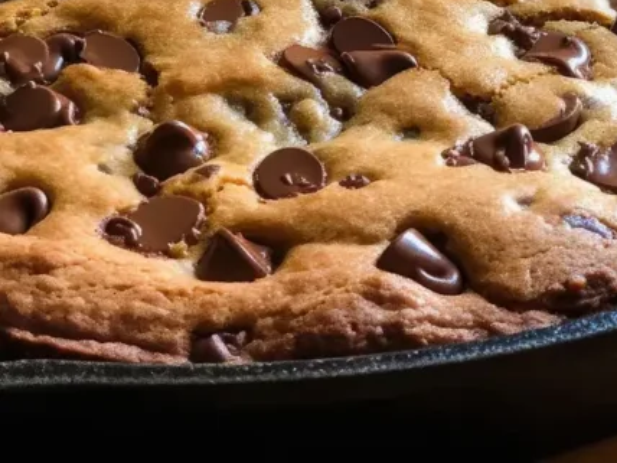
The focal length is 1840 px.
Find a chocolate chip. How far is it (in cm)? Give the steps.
Location: (157, 224)
Opposite edges: (105, 235), (205, 215)
Size in pixels = sqrt((205 - 105)**2 + (235 - 215)**2) = 102 px
True size ~ 1.4 cm
Depth = focal length * true size / size in pixels = 1840 * 1.4 / 102 = 25.3 cm
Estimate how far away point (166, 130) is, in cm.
26.7
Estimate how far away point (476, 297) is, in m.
0.243
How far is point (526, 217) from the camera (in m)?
0.251
